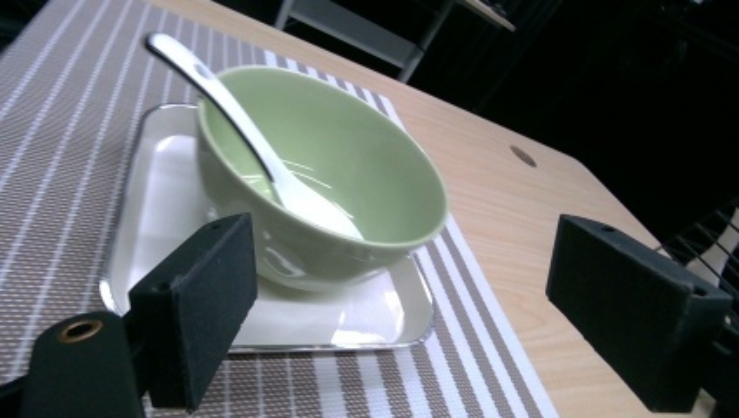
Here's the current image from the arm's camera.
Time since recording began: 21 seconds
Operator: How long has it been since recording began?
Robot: It has been 21 seconds since recording began.
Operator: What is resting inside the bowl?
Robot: A white spoon
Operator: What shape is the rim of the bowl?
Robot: Round
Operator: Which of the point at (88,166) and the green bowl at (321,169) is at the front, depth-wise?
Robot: the point at (88,166)
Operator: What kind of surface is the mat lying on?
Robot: The mat is lying on a light wood-look tabletop.
